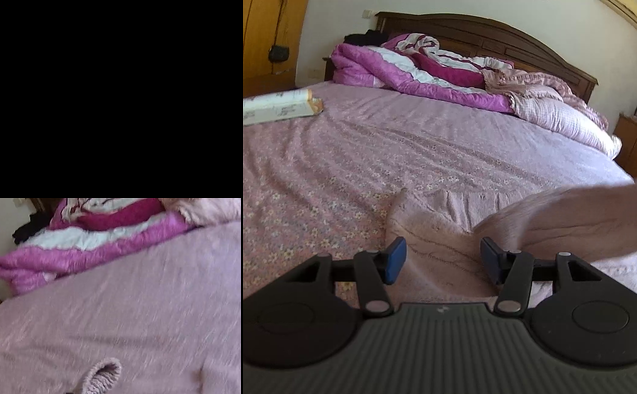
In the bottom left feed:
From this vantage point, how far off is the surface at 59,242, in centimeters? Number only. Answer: 136.9
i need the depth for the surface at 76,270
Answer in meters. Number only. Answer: 1.181
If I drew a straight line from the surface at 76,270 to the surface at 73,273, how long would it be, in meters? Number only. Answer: 0.028
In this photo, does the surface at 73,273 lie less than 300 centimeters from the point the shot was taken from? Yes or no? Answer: Yes
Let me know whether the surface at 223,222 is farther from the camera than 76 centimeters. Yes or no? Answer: Yes
